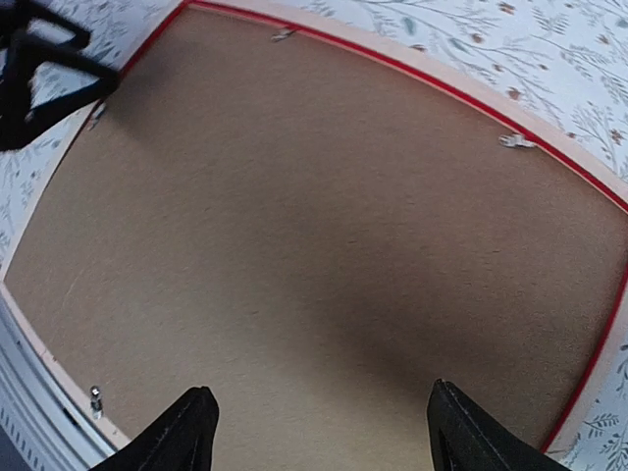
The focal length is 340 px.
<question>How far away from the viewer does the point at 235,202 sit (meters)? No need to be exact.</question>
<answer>about 0.19 meters</answer>
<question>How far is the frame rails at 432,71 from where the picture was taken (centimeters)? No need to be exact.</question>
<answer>about 19 centimeters</answer>
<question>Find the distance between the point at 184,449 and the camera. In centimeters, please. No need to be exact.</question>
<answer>about 7 centimeters</answer>
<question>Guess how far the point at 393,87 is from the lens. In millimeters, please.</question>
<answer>about 196 millimeters</answer>
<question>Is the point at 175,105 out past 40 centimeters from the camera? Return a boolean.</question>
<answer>false</answer>
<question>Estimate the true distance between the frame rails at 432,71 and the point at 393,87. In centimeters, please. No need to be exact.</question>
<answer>about 3 centimeters</answer>
